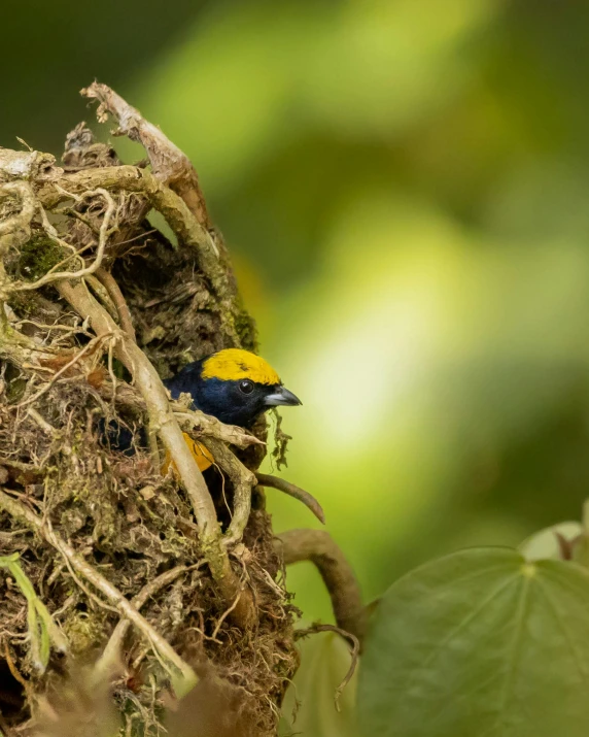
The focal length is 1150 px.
Is it the bird at pixel x=219, y=396 or the twig at pixel x=169, y=442 that's closer to the camera?
A. the twig
B. the bird
=> A
Check which of point x=335, y=334 and the curved branch at pixel x=330, y=574 is farther from the camera.
A. the curved branch at pixel x=330, y=574
B. point x=335, y=334
=> B
What's the distance between point x=489, y=267 and the bird at pixel x=219, y=396?
A. 88 millimeters
B. 41 millimeters
C. 60 millimeters
D. 128 millimeters
=> D
Estimate the camera's range to point x=489, y=267.
A. 360 millimeters
B. 804 millimeters
C. 241 millimeters
D. 538 millimeters
=> A
